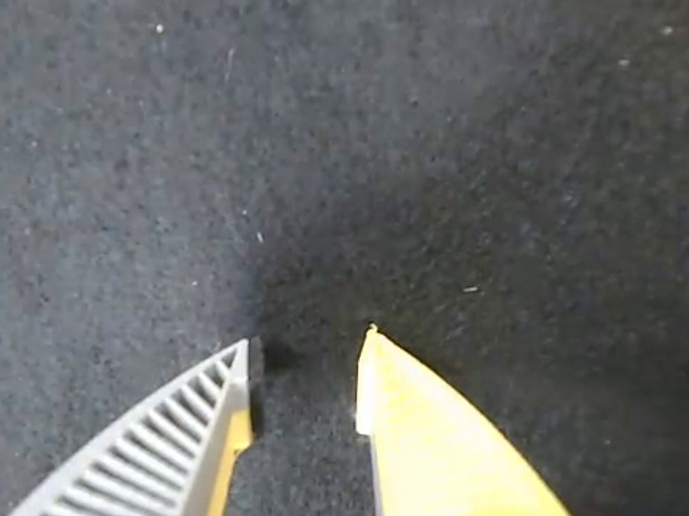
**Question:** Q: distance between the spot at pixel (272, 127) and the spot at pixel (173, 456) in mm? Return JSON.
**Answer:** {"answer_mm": 56}

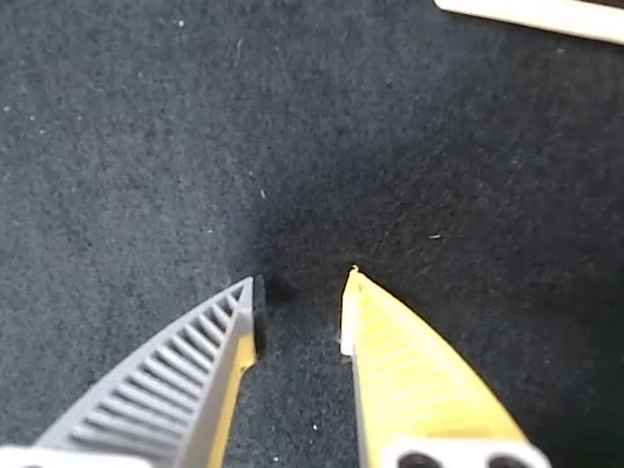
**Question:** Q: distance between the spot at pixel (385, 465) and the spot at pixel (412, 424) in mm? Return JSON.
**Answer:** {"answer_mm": 13}

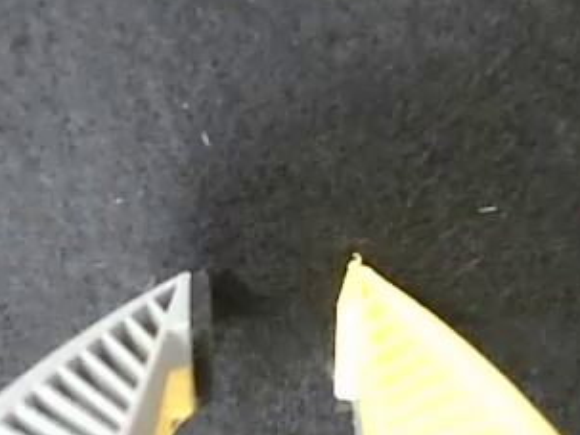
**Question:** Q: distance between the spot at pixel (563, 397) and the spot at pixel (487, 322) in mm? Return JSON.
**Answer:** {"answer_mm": 16}

